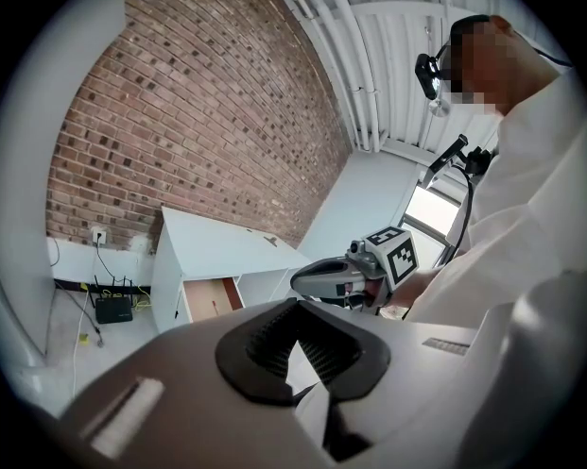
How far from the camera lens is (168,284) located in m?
0.545

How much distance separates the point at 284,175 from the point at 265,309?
1464 millimetres

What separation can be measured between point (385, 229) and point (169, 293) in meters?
0.875

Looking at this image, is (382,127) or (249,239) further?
(382,127)

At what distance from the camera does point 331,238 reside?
7.339 ft

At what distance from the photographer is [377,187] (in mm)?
1984

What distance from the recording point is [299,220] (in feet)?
6.742

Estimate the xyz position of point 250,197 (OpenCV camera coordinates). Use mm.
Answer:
(-388, -336, 1248)

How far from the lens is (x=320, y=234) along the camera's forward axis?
2.322m

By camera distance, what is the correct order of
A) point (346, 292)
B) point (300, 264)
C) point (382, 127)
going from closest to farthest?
point (346, 292), point (300, 264), point (382, 127)

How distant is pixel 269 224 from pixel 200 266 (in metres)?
1.143

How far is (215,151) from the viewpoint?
81.6 centimetres

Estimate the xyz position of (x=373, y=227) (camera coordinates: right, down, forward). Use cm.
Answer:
(119.6, -9.5, 195.2)

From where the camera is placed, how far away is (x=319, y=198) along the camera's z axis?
84.85 inches

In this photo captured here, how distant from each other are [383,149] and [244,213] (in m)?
2.391

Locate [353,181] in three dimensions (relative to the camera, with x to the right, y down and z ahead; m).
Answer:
(1.001, -0.878, 2.166)

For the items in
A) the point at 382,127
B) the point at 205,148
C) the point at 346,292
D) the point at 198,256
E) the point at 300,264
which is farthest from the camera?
the point at 382,127

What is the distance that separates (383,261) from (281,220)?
1609 millimetres

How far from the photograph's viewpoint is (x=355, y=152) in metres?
2.198

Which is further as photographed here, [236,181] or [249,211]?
[249,211]

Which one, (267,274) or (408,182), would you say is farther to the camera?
(408,182)

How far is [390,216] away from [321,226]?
1085 millimetres

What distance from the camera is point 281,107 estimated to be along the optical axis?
0.947 metres
